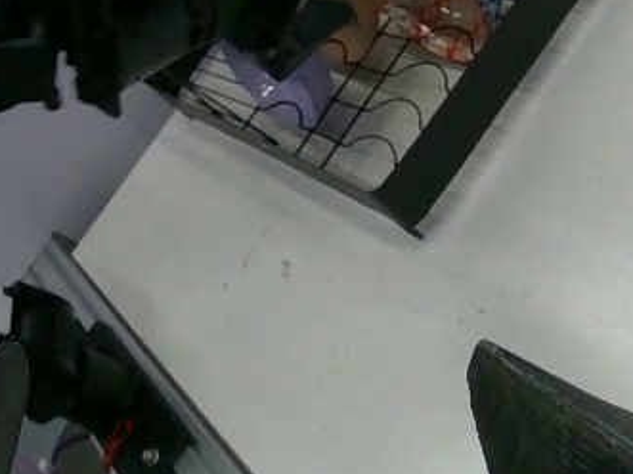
Q1. Find the depth of the spot at pixel (29, 92).
[a] 0.180 meters [b] 0.712 meters [c] 0.358 meters [d] 1.415 meters
A1. c

Q2. Tell me: the spot at pixel (240, 178) or the spot at pixel (354, 367), which is nearer the camera?
[a] the spot at pixel (354, 367) [b] the spot at pixel (240, 178)
A2. a

Q3. Let me know the depth of the spot at pixel (165, 316).
[a] 0.689 meters [b] 1.298 meters
A3. a

